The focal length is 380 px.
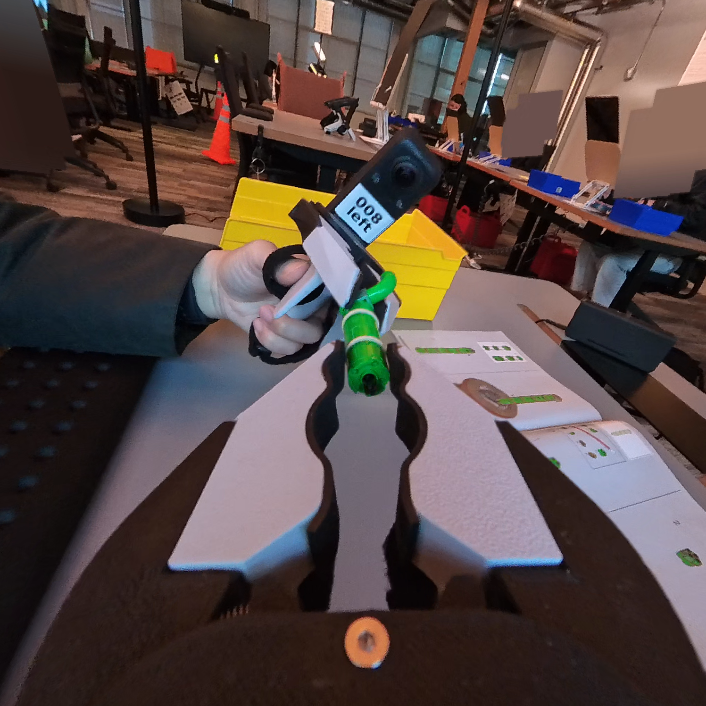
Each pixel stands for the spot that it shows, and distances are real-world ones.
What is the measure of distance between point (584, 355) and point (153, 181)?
289.0 centimetres

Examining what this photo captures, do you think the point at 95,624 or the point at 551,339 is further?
the point at 551,339

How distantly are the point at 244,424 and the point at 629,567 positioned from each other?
0.08m

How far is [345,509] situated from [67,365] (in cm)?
23.3

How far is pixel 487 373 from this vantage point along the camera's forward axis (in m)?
0.44

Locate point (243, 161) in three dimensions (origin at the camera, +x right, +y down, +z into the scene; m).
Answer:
(-0.494, -0.871, 1.848)

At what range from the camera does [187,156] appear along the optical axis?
4.59 m

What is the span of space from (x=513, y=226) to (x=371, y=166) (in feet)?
17.11

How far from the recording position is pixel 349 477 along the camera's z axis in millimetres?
276

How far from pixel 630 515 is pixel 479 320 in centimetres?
33.3

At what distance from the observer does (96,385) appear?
0.28 metres

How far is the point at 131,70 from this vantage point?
459.4cm

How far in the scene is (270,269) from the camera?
0.24 meters

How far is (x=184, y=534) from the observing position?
68 mm

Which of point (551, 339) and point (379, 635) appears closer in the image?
point (379, 635)

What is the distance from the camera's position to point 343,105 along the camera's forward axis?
180.1 cm

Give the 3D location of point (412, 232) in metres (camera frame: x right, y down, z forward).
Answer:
(0.102, -0.196, 0.637)

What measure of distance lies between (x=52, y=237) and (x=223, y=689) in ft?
1.19

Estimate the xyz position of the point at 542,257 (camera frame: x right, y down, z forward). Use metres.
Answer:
(1.704, -0.837, 3.362)

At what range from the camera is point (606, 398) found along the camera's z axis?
438mm
